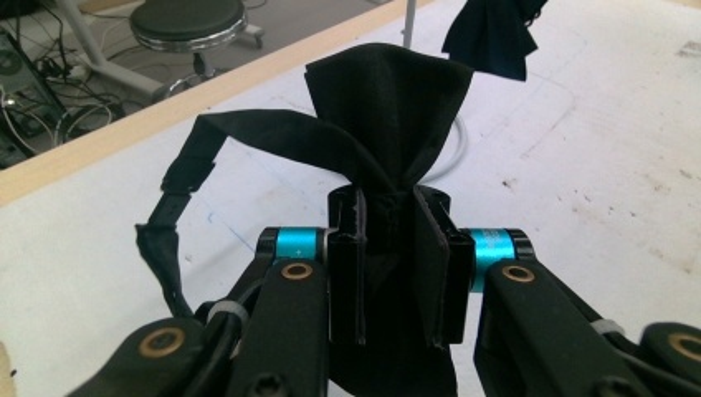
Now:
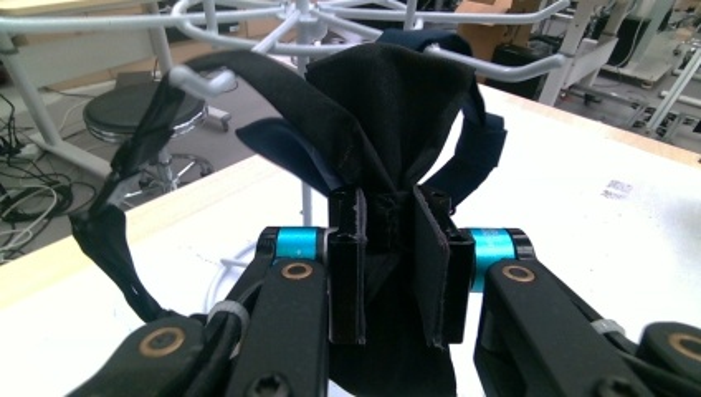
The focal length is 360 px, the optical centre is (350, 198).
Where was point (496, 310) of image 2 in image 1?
on the gripper
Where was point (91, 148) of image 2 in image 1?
[135, 67]
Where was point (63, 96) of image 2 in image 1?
[97, 19]
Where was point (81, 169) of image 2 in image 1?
[128, 88]
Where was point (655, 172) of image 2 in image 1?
out of view
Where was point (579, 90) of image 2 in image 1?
out of view
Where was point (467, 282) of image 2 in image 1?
on the gripper
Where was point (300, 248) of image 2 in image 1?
moved
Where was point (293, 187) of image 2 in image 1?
hidden
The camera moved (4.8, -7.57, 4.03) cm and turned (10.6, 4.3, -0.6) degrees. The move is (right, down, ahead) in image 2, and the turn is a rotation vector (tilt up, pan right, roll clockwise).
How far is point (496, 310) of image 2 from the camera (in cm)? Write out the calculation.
In image 1: it moves with the camera, so can't triangulate
Estimated depth ≈ 6.6 cm
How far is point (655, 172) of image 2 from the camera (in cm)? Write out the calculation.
In image 1: out of view, so can't triangulate
Estimated depth ≈ 46.2 cm
